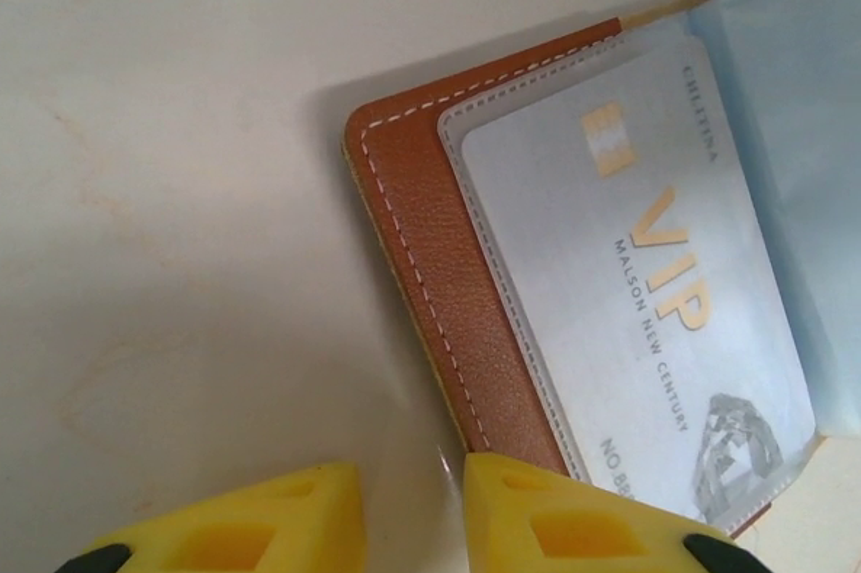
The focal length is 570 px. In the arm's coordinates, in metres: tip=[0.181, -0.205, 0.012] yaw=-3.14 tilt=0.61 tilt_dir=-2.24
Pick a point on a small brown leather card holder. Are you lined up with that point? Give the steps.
Small brown leather card holder: pixel (433, 283)
Spot straight below the gripper: (405, 479)
Error right in the image ≈ 0.002 m
Error up in the image ≈ 0.033 m
Image right, in the arm's axes = (cos(yaw), sin(yaw)) = (cos(-3.14), sin(-3.14)) = (-1.000, -0.002)
Image up, in the arm's axes = (-sin(yaw), cos(yaw)) = (0.002, -1.000)
Move = error right × image right + error up × image up = 0.002 × (-1.000, -0.002) + 0.033 × (0.002, -1.000) = (-0.002, -0.033) m
Target = tip + move = (0.181, -0.205) + (-0.002, -0.033) = (0.179, -0.238) m
Distance to move = √((-0.002)² + (-0.033)²) = 0.033 m
Lined up (within 0.02 m)? 0.033 ≥ 0.02, so no
